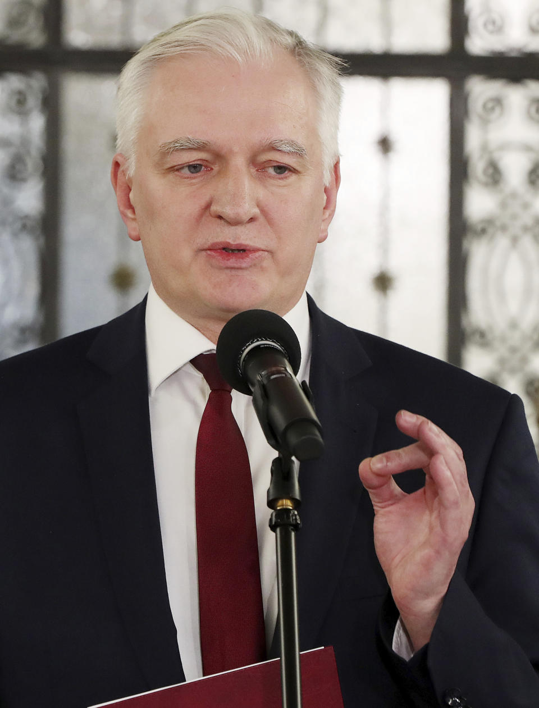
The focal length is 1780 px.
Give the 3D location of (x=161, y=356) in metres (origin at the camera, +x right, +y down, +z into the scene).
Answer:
(-0.19, 0.01, 3.19)

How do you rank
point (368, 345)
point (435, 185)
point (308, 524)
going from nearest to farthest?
point (308, 524) < point (368, 345) < point (435, 185)

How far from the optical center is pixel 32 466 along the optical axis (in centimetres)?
296

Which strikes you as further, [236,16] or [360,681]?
[236,16]

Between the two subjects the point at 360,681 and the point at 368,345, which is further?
the point at 368,345

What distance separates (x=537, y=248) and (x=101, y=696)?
5.12 m

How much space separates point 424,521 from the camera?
2396 millimetres

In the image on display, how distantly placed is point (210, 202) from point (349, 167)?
4.46 metres

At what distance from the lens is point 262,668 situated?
2.00 metres

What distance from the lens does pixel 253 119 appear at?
3.09 metres

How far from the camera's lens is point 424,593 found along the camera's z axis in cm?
239

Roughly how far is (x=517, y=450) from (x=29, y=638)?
0.93 meters

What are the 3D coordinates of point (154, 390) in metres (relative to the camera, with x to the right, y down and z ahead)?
(-0.20, 0.06, 3.17)

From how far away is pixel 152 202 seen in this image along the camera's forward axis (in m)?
3.20

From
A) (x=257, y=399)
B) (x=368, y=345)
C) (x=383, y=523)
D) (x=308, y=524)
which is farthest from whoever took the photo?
(x=368, y=345)

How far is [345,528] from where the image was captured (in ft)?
9.45

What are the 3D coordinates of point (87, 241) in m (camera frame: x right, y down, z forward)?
(-0.75, -0.46, 7.33)

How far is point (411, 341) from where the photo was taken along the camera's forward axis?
742 cm

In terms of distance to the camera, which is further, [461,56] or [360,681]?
[461,56]

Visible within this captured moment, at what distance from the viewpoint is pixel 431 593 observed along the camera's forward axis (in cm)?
240

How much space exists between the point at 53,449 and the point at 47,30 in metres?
4.64

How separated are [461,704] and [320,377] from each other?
969mm

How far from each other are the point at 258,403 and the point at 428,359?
162cm
